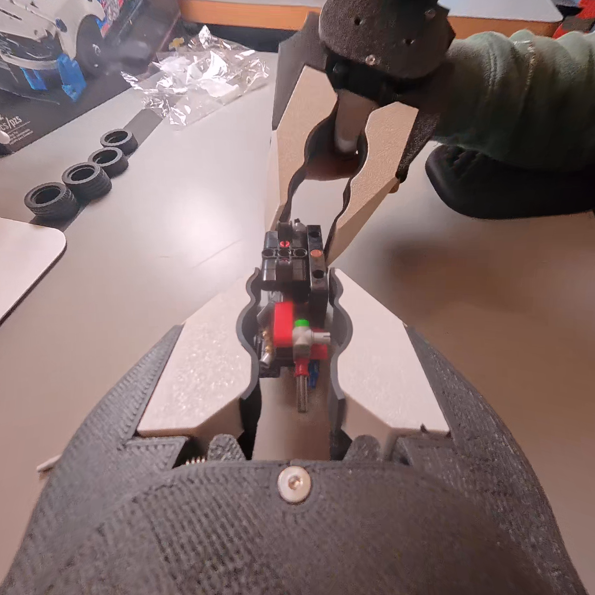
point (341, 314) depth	10.2 centimetres.
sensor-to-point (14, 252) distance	28.1 centimetres.
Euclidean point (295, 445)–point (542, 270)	28.1 centimetres.
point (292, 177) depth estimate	15.3 centimetres.
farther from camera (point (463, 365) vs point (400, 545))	Point (463, 365).
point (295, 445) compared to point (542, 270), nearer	Point (295, 445).
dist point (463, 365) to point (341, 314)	17.3 centimetres.
